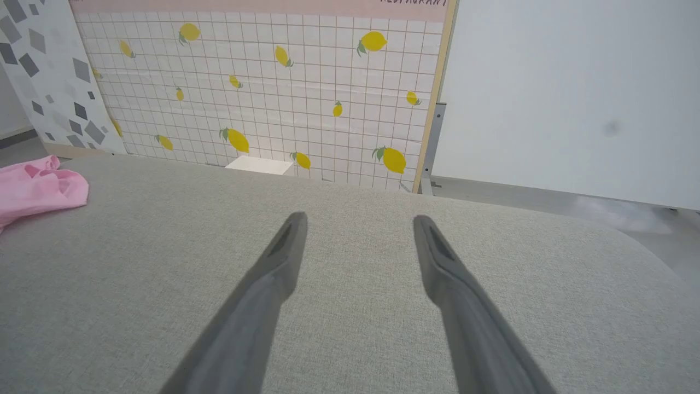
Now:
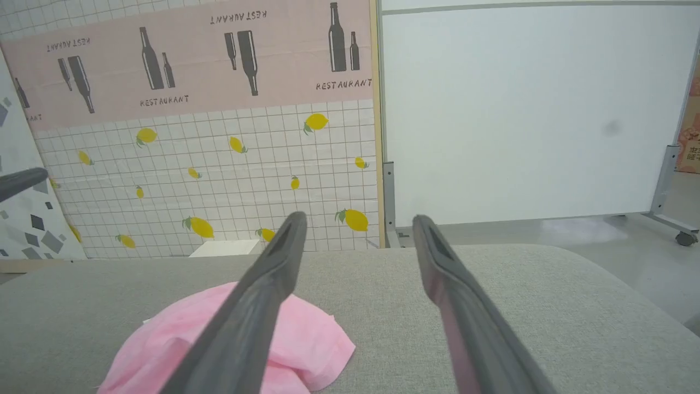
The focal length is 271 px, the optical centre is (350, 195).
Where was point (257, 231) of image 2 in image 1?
[292, 154]
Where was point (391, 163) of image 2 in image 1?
[443, 105]
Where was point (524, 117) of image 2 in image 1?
[611, 77]
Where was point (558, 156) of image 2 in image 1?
[633, 131]
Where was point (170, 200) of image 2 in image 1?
[209, 107]
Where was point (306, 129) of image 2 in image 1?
[360, 49]
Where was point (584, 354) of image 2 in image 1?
[640, 346]
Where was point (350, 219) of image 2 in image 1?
[388, 158]
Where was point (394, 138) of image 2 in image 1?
[453, 76]
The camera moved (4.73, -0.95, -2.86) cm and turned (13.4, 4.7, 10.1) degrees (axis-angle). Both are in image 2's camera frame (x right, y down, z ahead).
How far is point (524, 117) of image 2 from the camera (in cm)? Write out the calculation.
Same point in image 1: (611, 77)
Lens distortion: too large to triangulate
Estimated depth ≈ 99.0 cm
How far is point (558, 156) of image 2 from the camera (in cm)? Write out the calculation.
Same point in image 1: (633, 131)
Lens distortion: too large to triangulate
Estimated depth ≈ 102.9 cm
